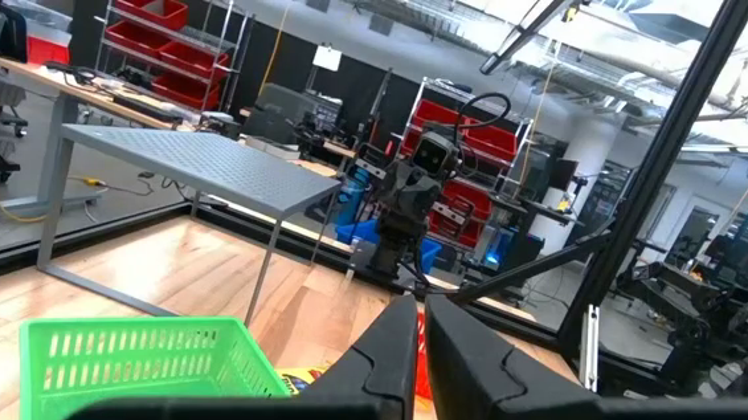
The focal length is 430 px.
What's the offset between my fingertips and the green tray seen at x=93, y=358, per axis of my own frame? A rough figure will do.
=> Left: 22 centimeters; down: 13 centimeters; forward: 17 centimeters
